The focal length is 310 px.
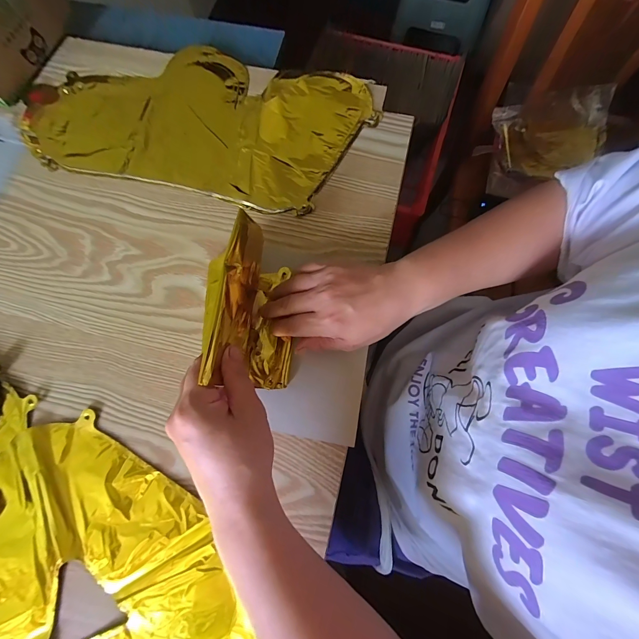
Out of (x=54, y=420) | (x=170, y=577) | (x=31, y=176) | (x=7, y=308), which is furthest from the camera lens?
(x=31, y=176)

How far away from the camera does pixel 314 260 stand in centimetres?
35.3

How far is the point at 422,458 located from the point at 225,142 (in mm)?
432

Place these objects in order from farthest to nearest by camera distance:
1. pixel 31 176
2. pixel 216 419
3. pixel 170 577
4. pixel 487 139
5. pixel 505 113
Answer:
pixel 487 139 > pixel 505 113 > pixel 31 176 > pixel 170 577 > pixel 216 419

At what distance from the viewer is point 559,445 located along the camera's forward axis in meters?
0.173

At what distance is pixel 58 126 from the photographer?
40.7 cm

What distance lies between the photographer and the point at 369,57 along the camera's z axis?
0.797 metres

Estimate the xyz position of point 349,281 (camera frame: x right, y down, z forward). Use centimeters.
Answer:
(2.6, -3.4, 27.6)

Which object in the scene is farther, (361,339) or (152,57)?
(152,57)

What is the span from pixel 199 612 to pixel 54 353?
0.292m

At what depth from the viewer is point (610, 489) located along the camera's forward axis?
0.149 metres

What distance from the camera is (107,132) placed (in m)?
0.404

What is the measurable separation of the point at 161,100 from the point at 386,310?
1.349 feet

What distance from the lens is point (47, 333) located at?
0.343m

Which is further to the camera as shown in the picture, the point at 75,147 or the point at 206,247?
the point at 75,147

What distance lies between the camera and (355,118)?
0.393 meters

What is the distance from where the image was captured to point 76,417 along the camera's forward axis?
1.043 feet

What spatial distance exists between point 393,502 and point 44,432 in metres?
0.400

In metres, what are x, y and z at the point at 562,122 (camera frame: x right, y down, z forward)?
(0.570, -0.462, 0.728)

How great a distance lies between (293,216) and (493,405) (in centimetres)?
28.1

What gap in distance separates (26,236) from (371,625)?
1.706ft

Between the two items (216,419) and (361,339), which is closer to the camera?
(216,419)

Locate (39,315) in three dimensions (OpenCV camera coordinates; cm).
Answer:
(-31.4, -0.5, 34.8)
